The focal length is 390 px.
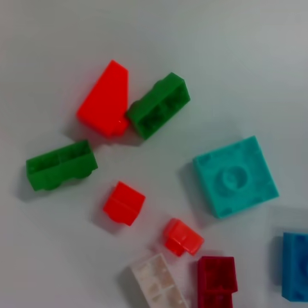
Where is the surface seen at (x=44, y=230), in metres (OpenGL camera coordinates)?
(-0.053, -0.037, -0.186)

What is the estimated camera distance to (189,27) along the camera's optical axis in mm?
205

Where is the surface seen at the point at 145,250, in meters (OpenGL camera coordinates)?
(-0.004, -0.047, -0.192)

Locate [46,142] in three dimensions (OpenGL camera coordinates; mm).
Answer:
(-53, 6, -191)

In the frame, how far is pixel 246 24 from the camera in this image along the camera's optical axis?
209 mm

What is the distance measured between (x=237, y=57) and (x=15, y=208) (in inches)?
5.33

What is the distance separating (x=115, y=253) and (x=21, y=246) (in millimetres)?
45

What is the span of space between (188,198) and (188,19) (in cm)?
9.3

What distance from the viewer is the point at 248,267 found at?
0.20 m

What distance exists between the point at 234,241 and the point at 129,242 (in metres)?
0.05

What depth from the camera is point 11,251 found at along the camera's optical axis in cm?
18.3

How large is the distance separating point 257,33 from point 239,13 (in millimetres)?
14

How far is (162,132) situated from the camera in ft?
0.65

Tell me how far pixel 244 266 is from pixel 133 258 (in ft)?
0.18

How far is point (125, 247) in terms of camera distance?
191 mm

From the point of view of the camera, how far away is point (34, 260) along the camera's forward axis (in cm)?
18.4

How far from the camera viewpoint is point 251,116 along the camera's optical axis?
0.20m

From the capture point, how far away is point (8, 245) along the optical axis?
18.3 centimetres
